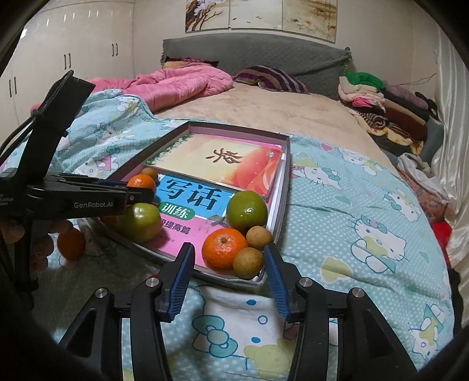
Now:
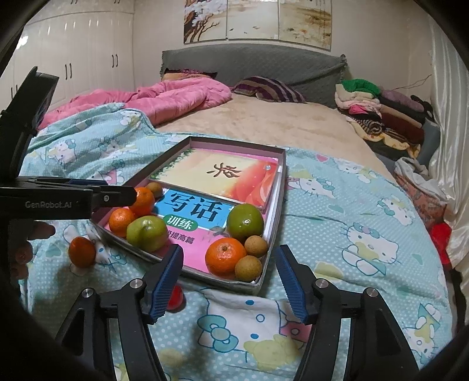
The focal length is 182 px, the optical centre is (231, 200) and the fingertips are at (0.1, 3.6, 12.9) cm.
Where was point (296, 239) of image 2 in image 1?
[302, 231]
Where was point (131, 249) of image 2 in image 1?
[122, 241]
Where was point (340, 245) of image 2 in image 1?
[348, 239]
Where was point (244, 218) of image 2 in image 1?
[245, 206]
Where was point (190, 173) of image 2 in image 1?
[188, 158]
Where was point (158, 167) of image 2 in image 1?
[154, 152]
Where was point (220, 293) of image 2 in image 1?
[218, 291]
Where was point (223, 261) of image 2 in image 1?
[222, 255]
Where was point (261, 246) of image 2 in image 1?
[264, 238]
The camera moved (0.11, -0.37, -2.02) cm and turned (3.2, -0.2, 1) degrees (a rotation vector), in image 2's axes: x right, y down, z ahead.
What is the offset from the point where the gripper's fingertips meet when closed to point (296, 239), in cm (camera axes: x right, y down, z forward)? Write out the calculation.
In image 1: (302, 231)
Lens distortion: small
Without the rotation = (302, 231) rotated by (-3.2, 0.2, -1) degrees = (304, 240)
Shift in x = 304 - 296 = 8 px, too small to triangulate
Depth by eye ~ 20.7 cm
Right of the camera ~ 7.9 cm
Down from the camera ~ 4.7 cm
From the fingertips = (right, down, depth) - fingertips = (7.9, 4.7, 20.7) - (0.1, 3.6, 12.9) = (7.8, 1.1, 7.8) cm
Would closing now pinch that exact spot? no
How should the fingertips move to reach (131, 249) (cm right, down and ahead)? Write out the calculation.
In image 1: (122, 241)
Lens distortion: too large to triangulate
Depth by eye ~ 16.8 cm
Right of the camera ~ -10.7 cm
Down from the camera ~ 5.2 cm
From the fingertips = (right, down, depth) - fingertips = (-10.7, 5.2, 16.8) - (0.1, 3.6, 12.9) = (-10.8, 1.6, 3.9) cm
Would closing now pinch that exact spot? no
